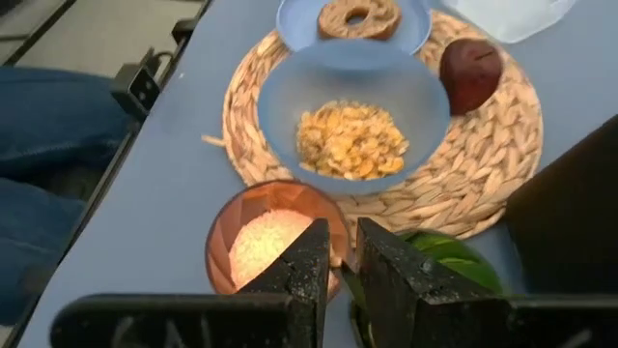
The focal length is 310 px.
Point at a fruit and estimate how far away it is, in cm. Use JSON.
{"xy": [470, 62], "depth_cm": 29.7}
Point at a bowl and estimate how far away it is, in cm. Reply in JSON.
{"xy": [359, 71], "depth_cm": 34.5}
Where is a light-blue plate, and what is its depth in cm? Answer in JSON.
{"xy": [417, 14], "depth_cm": 40.6}
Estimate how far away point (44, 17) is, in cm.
183.1
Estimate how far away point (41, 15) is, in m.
1.84
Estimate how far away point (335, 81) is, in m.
0.35
